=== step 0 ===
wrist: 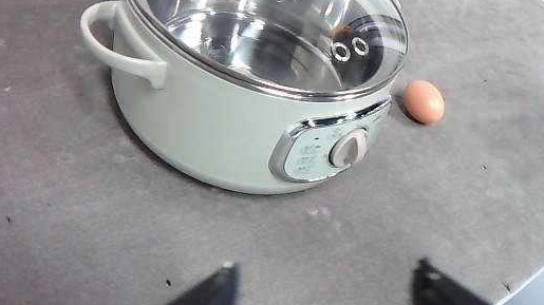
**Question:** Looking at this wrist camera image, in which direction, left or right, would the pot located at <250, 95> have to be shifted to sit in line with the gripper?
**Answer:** right

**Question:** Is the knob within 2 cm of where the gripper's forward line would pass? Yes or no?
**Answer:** no

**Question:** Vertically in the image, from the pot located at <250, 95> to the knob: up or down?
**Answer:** down

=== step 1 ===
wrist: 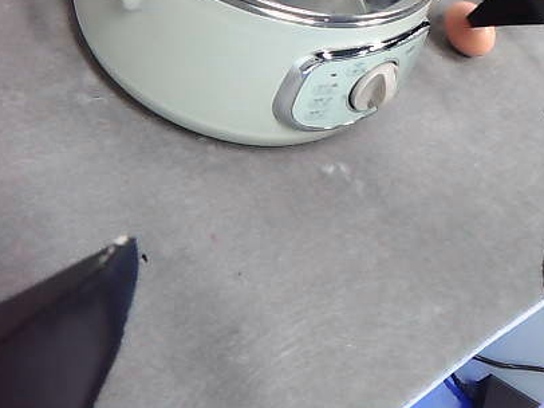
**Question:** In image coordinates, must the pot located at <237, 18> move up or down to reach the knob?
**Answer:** down

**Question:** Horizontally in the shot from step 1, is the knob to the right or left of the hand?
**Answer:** right

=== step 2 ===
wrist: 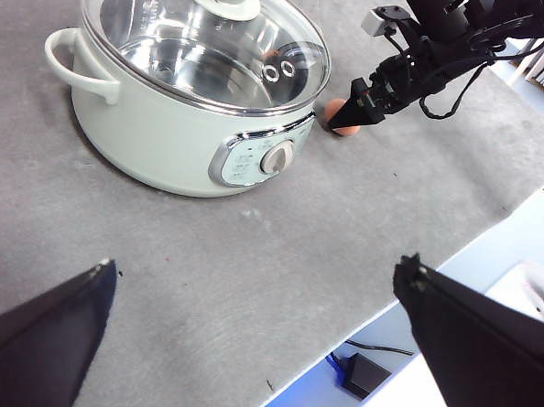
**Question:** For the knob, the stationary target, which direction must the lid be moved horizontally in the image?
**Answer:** right

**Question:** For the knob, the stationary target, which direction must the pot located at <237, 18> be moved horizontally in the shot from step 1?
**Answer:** right

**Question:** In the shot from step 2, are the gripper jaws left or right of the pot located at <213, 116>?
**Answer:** right

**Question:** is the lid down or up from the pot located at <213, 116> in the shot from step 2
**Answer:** up

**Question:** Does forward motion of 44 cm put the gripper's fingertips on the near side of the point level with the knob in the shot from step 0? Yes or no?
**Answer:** no

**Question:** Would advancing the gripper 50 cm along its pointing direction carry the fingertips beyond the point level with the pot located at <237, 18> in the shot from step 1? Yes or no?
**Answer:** yes

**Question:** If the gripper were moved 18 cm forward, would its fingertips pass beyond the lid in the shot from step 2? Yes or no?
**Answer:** no

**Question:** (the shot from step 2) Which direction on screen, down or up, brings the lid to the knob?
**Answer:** down

